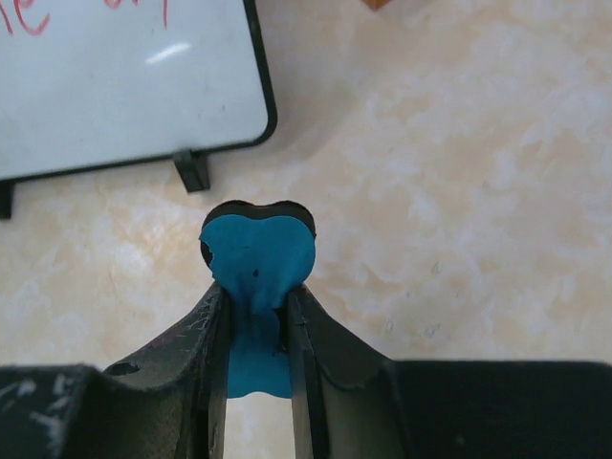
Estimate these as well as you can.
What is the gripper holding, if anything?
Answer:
It is holding a soft blue item with a dark back that looks like an eraser.
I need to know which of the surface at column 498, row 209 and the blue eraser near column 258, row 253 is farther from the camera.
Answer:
The surface at column 498, row 209.
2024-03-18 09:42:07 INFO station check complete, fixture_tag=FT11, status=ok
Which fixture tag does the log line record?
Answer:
FT11
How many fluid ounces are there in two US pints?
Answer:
32 fluid ounces
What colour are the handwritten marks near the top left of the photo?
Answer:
The handwritten marks are pinkish red.
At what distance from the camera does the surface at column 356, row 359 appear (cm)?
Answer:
8.2 cm.
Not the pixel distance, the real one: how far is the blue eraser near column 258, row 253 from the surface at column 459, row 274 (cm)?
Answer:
17.3 cm.
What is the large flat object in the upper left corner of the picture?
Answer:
It is a small whiteboard with a dark frame.
